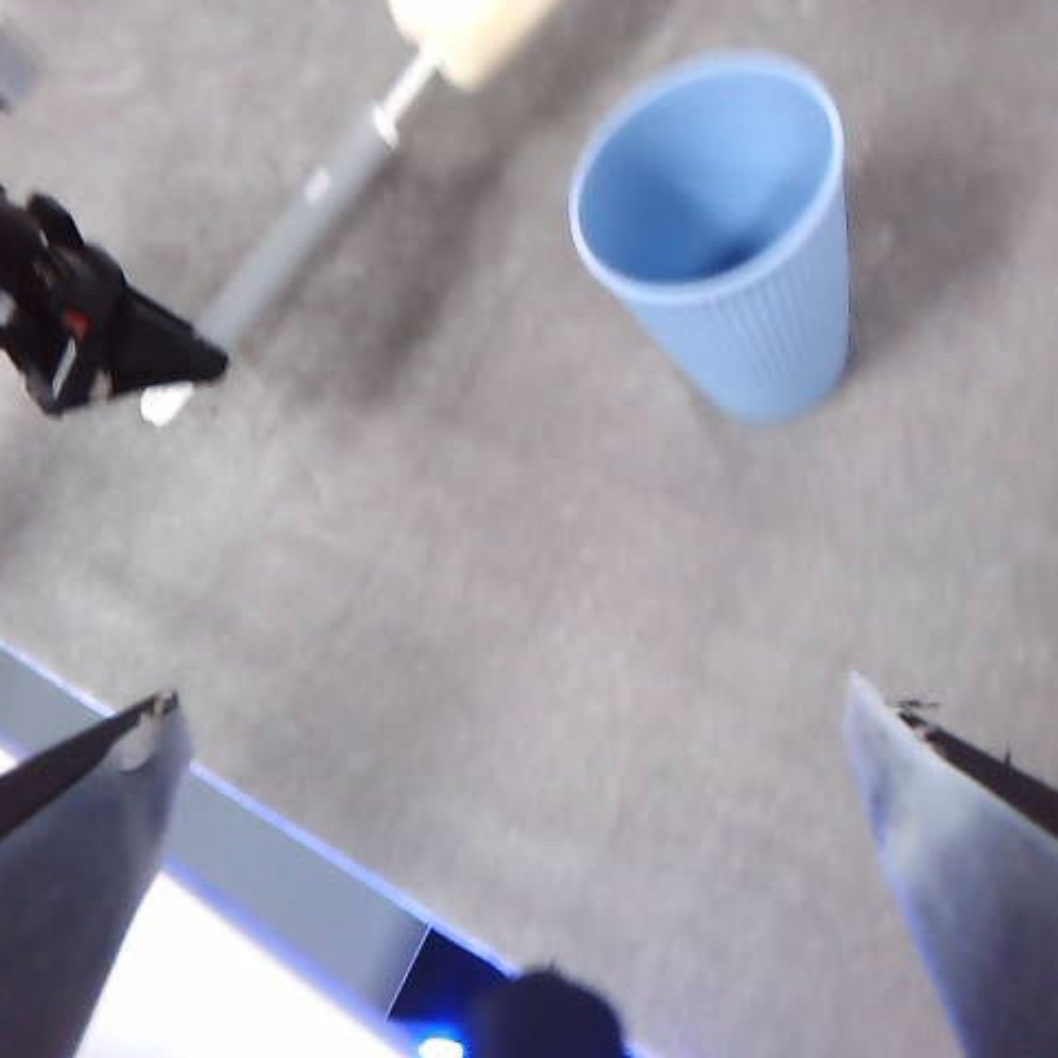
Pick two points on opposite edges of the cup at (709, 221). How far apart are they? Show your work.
Physical span ~ 11.3 cm
Opposite edges: (709, 56), (709, 400)
Span in pixels = 400 - 56 = 344 px
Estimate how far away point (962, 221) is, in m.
0.373
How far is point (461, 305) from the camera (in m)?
0.462
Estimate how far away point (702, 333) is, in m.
0.305
